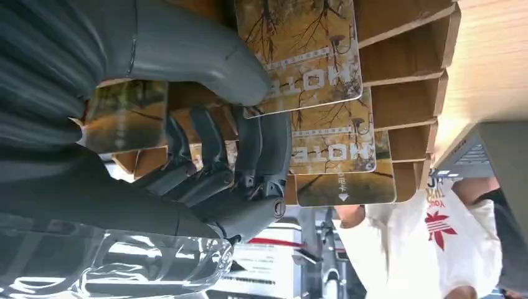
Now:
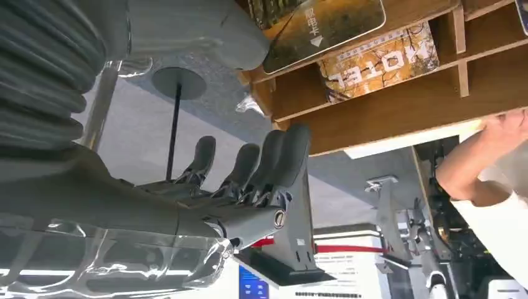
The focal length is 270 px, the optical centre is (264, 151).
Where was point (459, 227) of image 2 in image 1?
hidden
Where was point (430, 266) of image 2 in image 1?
[329, 264]
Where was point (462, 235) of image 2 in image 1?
hidden
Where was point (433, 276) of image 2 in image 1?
[330, 272]
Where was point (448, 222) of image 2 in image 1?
hidden
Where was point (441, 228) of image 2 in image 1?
hidden
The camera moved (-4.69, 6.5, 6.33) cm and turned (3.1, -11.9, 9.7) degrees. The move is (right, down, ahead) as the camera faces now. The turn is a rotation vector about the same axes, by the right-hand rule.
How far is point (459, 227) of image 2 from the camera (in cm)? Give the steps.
Match in image 1: hidden, so can't triangulate
Depth by eye ≈ 159.2 cm
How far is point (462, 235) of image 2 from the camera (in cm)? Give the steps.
Match in image 1: hidden, so can't triangulate
Depth by eye ≈ 156.0 cm
